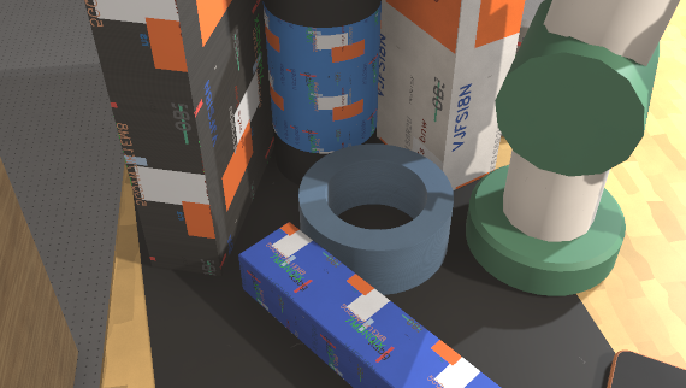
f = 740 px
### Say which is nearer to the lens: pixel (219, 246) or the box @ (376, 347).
the box @ (376, 347)

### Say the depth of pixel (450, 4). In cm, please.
50.8 centimeters

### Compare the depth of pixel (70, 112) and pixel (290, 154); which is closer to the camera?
pixel (290, 154)

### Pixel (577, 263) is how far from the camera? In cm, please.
52.0 centimeters

